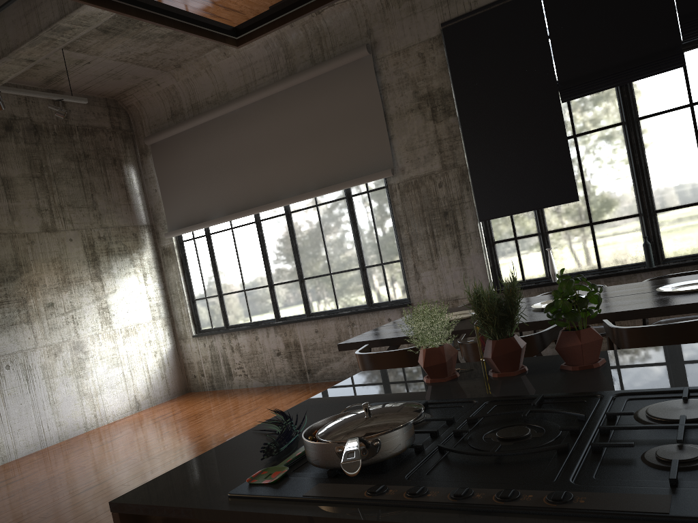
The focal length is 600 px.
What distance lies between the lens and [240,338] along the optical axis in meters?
9.95

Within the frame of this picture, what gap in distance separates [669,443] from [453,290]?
681cm

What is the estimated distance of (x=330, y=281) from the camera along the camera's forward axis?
9.02 meters

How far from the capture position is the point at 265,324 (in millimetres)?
9649

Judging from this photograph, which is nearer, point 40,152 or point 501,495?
point 501,495

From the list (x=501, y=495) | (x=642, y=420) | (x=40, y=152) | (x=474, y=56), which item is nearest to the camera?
(x=501, y=495)

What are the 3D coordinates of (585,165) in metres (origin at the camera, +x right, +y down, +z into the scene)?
(2.73, -1.34, 6.98)

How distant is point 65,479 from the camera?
6.58 metres

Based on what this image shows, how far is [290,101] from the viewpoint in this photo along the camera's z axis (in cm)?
877

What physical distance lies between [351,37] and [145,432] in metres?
6.03

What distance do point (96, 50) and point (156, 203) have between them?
289cm

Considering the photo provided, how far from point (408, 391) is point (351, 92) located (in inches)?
271

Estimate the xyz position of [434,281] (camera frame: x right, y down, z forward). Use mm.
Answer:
(1138, 8, 8037)

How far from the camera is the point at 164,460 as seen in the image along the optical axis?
21.5ft

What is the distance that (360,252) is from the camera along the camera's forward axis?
8.66 metres

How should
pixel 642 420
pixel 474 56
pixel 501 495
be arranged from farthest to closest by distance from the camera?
1. pixel 474 56
2. pixel 642 420
3. pixel 501 495

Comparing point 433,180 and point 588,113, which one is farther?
point 433,180

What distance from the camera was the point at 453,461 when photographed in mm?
1283

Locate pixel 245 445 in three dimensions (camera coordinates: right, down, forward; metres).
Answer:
(-0.30, 0.47, 1.75)

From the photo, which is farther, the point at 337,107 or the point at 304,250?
the point at 304,250

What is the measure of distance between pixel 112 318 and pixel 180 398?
1.79 meters

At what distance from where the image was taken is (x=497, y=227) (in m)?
7.60

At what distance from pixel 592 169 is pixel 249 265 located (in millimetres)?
5348
